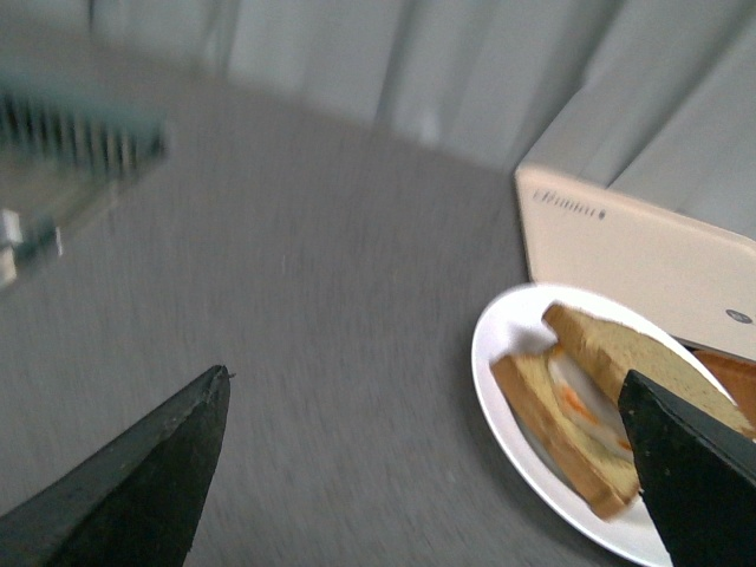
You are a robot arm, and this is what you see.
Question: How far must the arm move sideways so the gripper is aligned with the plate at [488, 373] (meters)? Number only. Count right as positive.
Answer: +0.068

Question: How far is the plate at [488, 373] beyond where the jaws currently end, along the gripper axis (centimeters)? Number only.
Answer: 18.0

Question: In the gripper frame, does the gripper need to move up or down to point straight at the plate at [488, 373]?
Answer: down

